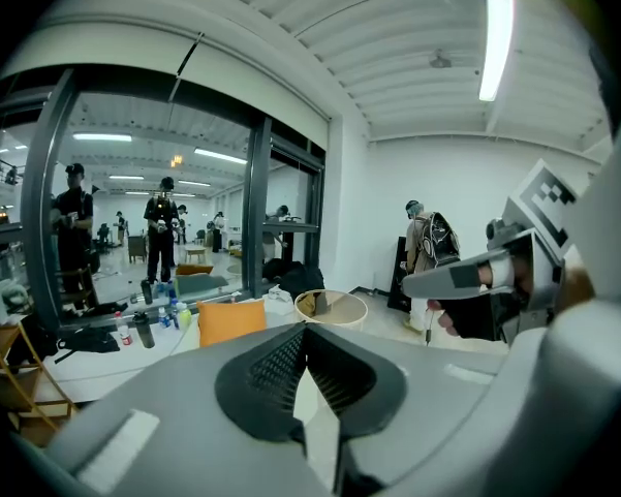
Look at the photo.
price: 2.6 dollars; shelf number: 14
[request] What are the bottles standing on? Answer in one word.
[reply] Table
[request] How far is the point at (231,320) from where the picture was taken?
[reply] ~0.71m
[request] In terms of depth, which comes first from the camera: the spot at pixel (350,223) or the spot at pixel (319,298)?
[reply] the spot at pixel (319,298)
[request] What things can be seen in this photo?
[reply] There are bottles, a white table, an orange chair, a round basket, large dark-framed windows, ceiling lights, a gripper and several people.
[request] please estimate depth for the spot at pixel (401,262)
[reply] ~1.95m
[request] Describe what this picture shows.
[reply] A wide-angle view from a gripper shows a white room with a person wearing a backpack on the right, and a large dark-framed window on the left with people in dark clothes visible in it.
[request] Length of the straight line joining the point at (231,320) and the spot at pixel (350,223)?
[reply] ~1.78m
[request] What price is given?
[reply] The price given is 2.6 dollars.
